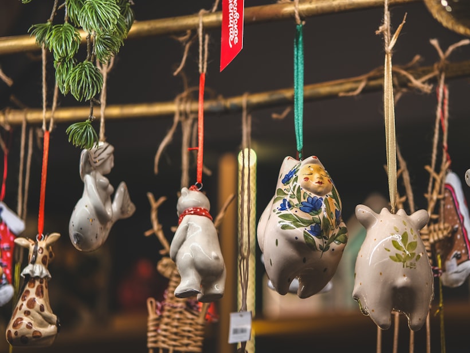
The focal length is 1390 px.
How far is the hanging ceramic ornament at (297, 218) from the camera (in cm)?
97.5
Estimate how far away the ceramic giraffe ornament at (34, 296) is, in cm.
106.0
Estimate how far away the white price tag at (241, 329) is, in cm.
106.4
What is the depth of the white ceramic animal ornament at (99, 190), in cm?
107.3
